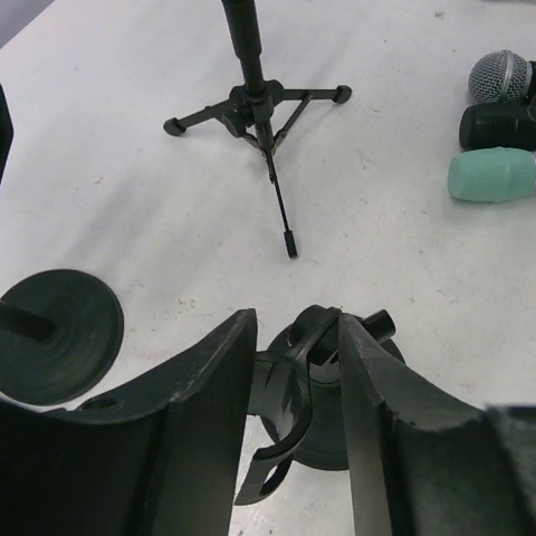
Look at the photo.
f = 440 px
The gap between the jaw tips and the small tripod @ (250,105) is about 23.1 centimetres.
